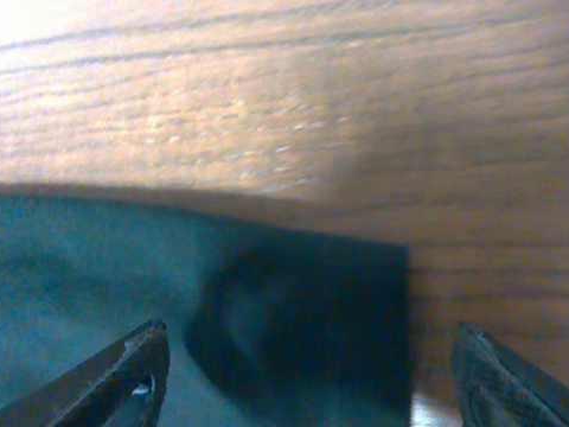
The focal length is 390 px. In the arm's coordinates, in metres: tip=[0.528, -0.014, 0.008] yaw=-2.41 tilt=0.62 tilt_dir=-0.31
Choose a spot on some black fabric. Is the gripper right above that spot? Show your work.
Black fabric: pixel (279, 301)
Spot straight below the gripper: (329, 338)
Gap right in the image ≈ -0.015 m
Gap up in the image ≈ 0.010 m
Image right, in the arm's axes = (cos(yaw), sin(yaw)) = (cos(-2.41), sin(-2.41)) = (-0.744, -0.668)
Image up, in the arm's axes = (-sin(yaw), cos(yaw)) = (0.668, -0.744)
Move = gap right · image right + gap up · image up = -0.015 · (-0.744, -0.668) + 0.010 · (0.668, -0.744) = (0.018, 0.003) m
Target = tip + move = (0.528, -0.014) + (0.018, 0.003) = (0.546, -0.011) m
Length of the move = √(0.018² + 0.003²) = 0.018 m
Lined up (within 0.02 m)? 0.018 < 0.02, so yes
